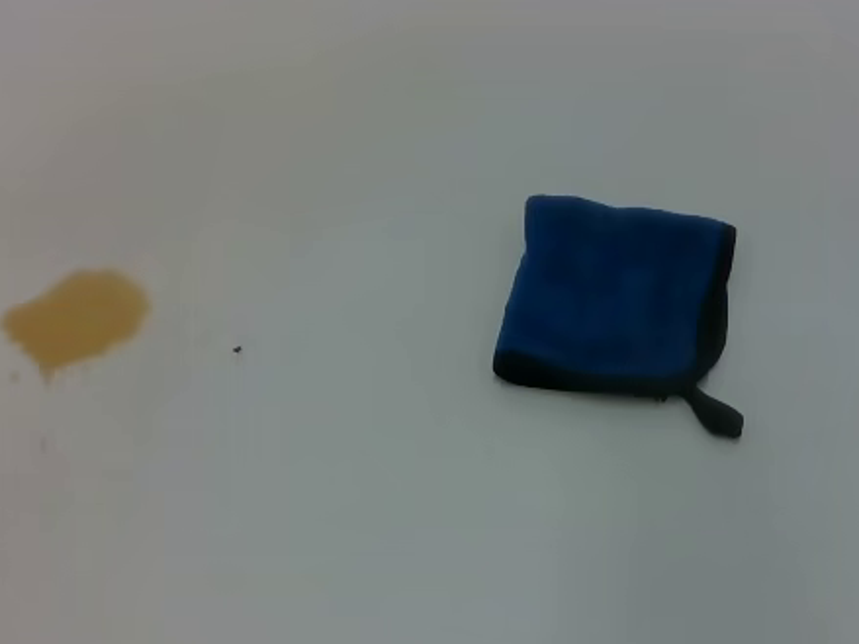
Q1. Before I pick it up, is the tea stain at (x=77, y=316) wider than 1 in?
A1. Yes.

Q2. Now find how far the tea stain at (x=77, y=316) is from the blue rag at (x=617, y=296).
A2. 10.7 in.

Q3. What's the camera's distance to the tea stain at (x=77, y=316)?
A3. 23.8 in.

